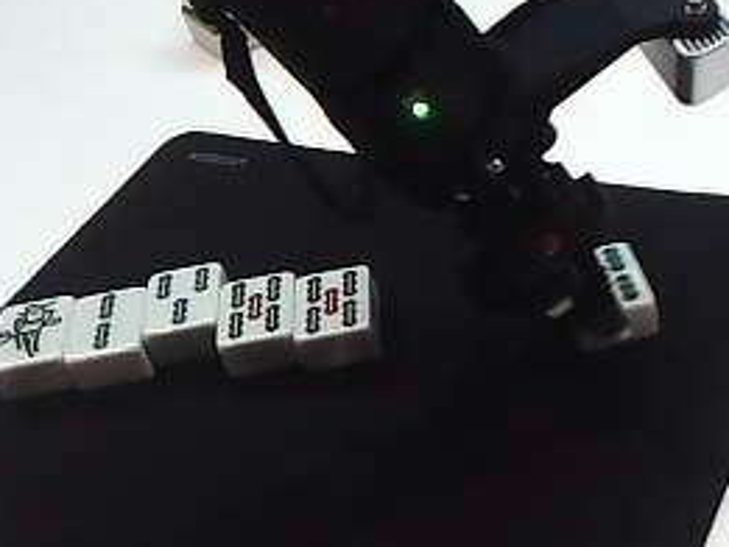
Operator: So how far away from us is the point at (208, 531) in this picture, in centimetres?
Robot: Maybe 49.8 centimetres.
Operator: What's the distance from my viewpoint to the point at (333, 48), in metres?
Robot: It's about 0.406 metres away.
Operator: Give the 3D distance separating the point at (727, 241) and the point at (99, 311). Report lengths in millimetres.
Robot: About 279 millimetres.
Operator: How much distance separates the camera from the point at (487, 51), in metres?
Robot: Estimated at 0.426 metres.
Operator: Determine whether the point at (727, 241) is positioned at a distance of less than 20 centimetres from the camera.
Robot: No
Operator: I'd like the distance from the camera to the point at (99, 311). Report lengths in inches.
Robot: 23.0 inches or so.
